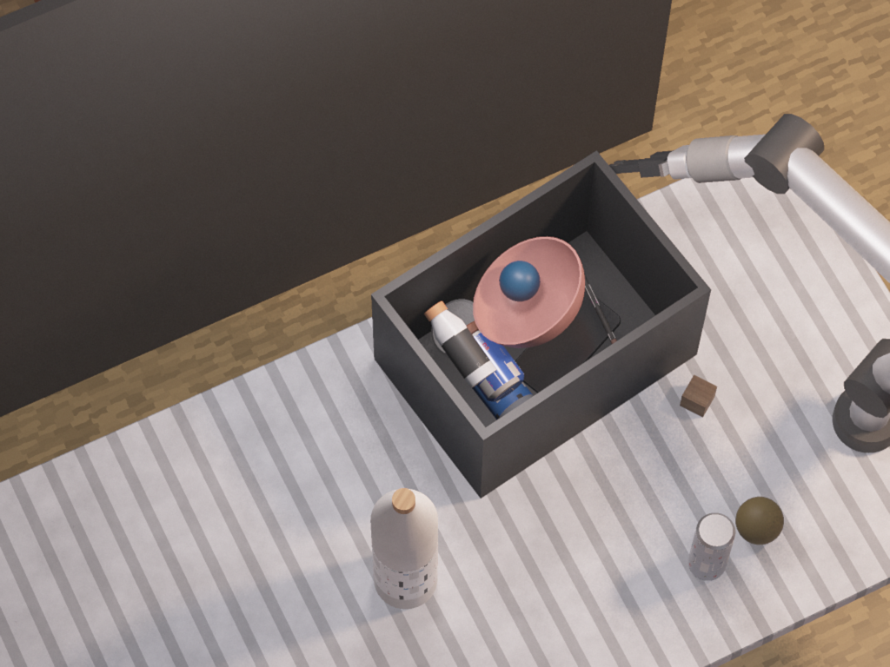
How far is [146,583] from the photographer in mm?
3818

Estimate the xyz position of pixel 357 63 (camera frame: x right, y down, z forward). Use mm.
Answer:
(-129, -398, 4102)

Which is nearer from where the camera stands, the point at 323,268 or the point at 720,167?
the point at 720,167

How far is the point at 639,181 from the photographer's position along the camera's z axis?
15.617 ft

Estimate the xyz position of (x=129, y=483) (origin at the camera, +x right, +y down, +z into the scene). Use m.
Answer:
(-0.439, 0.209, 3.878)

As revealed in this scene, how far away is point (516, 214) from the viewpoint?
12.524 ft

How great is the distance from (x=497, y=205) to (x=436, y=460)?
3.084 ft

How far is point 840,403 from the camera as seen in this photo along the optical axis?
3895 mm

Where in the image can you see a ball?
(760, 520)

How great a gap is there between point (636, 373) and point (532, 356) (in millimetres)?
149

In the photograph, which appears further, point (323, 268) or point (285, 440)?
point (323, 268)

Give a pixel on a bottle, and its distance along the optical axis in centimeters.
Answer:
(404, 548), 358.8 centimeters

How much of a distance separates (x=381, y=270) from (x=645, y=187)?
0.48 m

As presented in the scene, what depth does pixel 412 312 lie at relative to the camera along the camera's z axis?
386.6cm

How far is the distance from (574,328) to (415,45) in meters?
0.54

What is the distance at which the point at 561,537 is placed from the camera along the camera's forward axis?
3.85m

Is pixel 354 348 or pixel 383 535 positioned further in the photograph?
pixel 354 348

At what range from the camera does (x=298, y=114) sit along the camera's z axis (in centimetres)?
415.1

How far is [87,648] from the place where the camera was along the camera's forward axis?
378.0 centimetres
